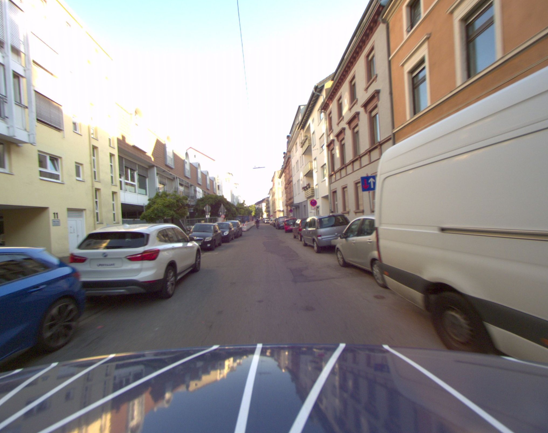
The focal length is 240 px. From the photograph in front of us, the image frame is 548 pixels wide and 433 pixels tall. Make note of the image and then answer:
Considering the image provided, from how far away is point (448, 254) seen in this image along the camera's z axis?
254 centimetres

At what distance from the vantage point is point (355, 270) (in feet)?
21.7

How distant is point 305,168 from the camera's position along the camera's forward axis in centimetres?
3146

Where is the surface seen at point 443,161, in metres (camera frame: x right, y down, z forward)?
(1.73, -0.57, 2.65)

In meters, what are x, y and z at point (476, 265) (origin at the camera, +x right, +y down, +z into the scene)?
(1.76, 0.43, 2.25)

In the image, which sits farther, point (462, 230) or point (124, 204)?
point (124, 204)

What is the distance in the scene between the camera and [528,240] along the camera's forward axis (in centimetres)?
185

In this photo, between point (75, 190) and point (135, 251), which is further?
point (75, 190)

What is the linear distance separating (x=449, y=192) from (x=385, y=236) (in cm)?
130

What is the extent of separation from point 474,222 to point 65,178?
56.2ft

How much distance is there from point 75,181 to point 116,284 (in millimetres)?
13183

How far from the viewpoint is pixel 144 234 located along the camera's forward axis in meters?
4.99

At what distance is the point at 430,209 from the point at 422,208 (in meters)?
0.12

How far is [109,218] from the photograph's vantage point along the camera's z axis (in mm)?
16605

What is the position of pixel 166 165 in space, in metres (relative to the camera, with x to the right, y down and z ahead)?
(-12.61, -5.88, 27.92)

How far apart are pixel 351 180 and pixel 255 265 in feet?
34.2

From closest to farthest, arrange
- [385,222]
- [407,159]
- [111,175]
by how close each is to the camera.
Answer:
[407,159], [385,222], [111,175]

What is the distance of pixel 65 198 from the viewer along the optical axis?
42.0 ft

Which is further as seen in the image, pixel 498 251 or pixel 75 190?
pixel 75 190

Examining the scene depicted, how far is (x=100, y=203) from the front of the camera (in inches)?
622

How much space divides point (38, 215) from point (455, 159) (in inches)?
644

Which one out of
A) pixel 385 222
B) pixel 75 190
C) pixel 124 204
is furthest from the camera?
pixel 124 204

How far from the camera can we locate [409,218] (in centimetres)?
315
